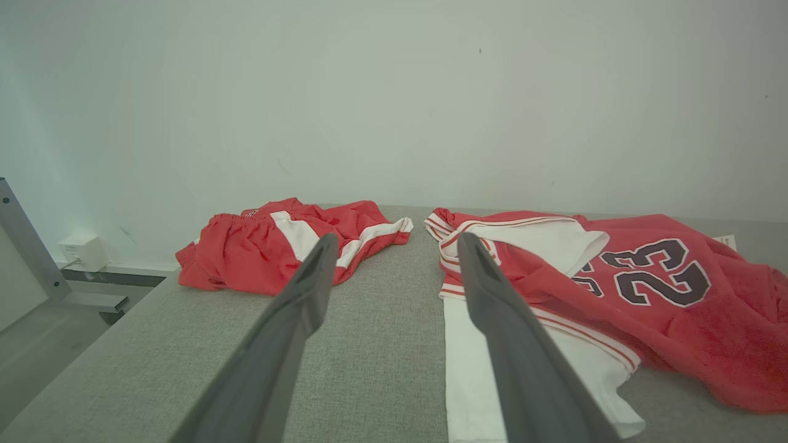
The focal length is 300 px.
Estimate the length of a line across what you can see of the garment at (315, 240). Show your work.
Actual span ≈ 26.8 cm
Edge pixels: (180, 263), (412, 224)
Span in the image = √((412 - 180)² + (263 - 224)²) = 235 px
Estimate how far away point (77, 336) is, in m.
0.66
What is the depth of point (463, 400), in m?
0.20
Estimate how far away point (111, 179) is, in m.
0.67
